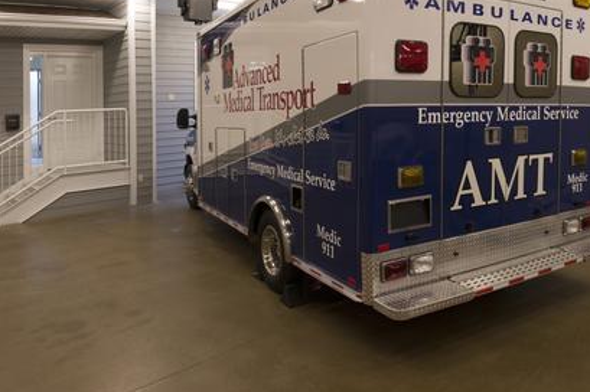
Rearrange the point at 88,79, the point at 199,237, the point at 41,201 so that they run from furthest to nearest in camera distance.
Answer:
the point at 88,79, the point at 41,201, the point at 199,237

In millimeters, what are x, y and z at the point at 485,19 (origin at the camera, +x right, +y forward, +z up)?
(1249, 3398, 1159)

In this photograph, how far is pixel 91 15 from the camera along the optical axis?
893 centimetres

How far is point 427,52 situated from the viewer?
318cm

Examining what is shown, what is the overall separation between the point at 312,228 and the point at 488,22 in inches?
72.0

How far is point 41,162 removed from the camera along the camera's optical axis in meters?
10.6

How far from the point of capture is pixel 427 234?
3.33 meters

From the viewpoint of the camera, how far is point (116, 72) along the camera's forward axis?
9496mm

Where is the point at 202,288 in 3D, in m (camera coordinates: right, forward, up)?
(-0.84, 4.83, -0.84)

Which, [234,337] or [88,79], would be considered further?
[88,79]

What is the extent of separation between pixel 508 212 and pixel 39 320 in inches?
144

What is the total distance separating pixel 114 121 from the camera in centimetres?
938

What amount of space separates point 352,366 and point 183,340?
1.22 m

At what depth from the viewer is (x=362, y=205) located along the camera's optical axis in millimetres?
3158

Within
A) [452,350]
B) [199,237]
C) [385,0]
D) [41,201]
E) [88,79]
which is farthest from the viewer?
[88,79]

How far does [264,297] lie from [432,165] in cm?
200

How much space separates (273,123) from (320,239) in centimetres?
113

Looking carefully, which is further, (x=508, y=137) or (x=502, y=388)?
(x=508, y=137)

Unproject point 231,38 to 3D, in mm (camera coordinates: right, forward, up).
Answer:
(-625, 5101, 1558)

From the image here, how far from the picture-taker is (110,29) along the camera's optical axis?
29.3 feet

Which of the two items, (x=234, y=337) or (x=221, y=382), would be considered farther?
(x=234, y=337)

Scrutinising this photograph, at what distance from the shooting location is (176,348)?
145 inches

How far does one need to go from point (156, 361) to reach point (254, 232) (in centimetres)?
162
